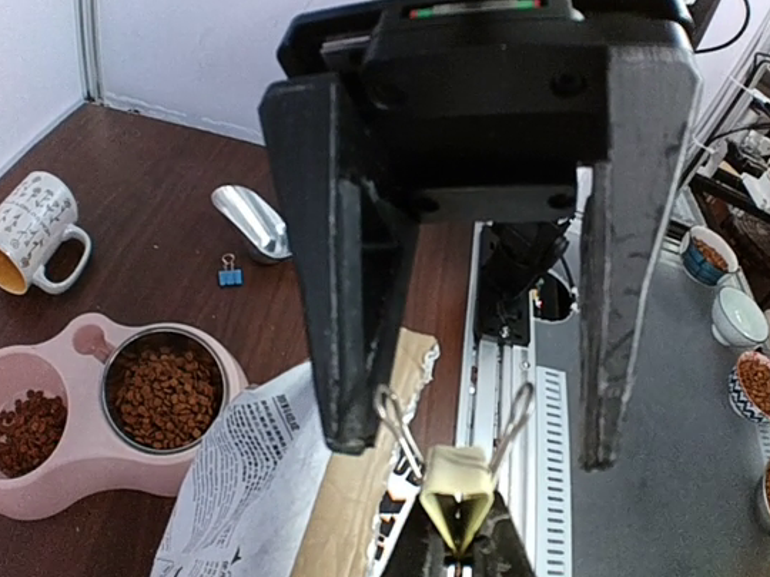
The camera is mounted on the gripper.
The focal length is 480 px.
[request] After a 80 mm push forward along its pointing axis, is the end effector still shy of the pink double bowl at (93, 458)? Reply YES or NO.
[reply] YES.
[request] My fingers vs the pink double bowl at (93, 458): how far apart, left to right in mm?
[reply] Left: 288 mm.
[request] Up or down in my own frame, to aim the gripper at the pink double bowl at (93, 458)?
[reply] Down.
